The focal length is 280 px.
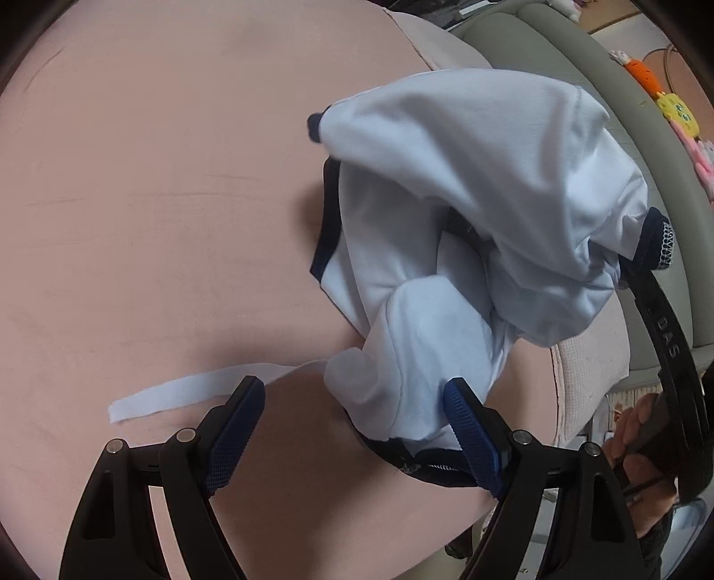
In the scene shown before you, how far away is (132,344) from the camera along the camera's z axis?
12.6 cm
